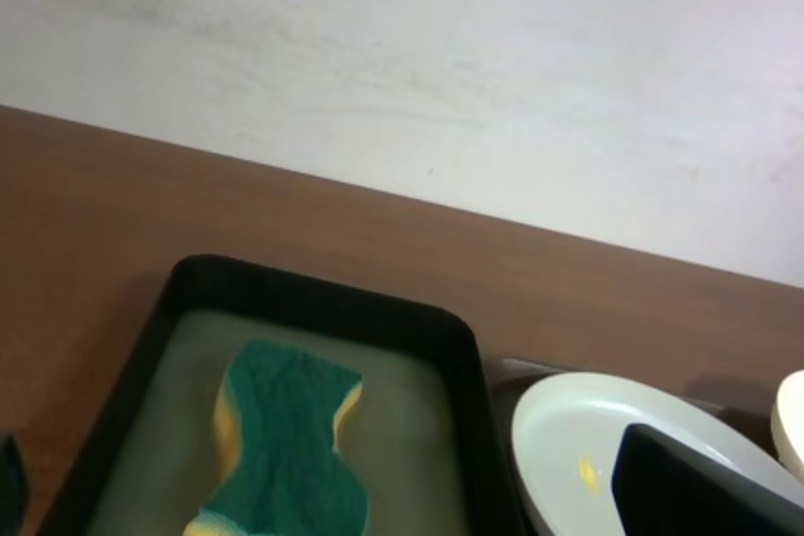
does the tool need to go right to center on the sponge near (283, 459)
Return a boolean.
False
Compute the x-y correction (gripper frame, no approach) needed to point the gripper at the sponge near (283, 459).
Left: 0.7 inches, down: 5.0 inches
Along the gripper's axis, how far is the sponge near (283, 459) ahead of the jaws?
Approximately 5.0 inches
